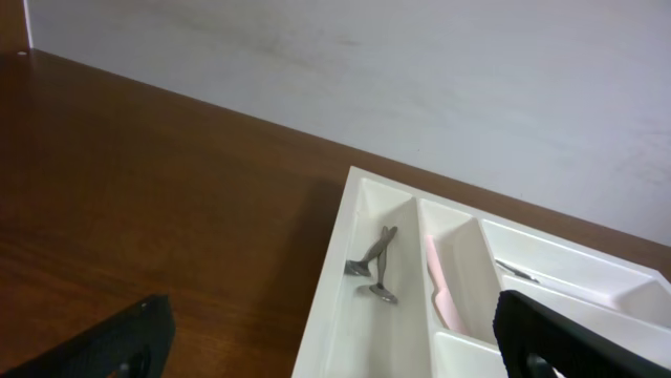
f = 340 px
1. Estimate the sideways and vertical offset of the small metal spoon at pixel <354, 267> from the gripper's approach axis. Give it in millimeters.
Right: 19 mm / down: 156 mm.
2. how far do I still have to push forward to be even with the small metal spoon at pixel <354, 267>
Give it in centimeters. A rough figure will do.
21 cm.
